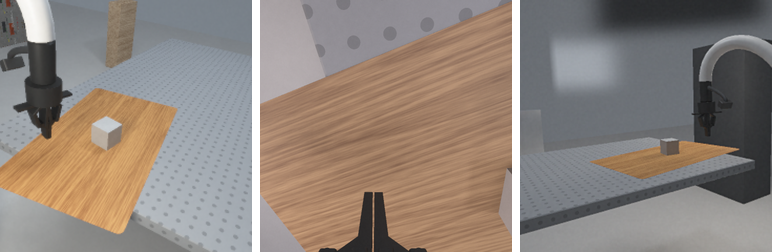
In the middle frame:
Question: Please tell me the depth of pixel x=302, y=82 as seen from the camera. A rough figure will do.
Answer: 82 cm

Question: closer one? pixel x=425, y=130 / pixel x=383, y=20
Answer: pixel x=383, y=20

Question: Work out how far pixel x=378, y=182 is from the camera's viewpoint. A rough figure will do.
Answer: 22 cm

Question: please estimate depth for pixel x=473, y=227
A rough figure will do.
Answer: 25 cm

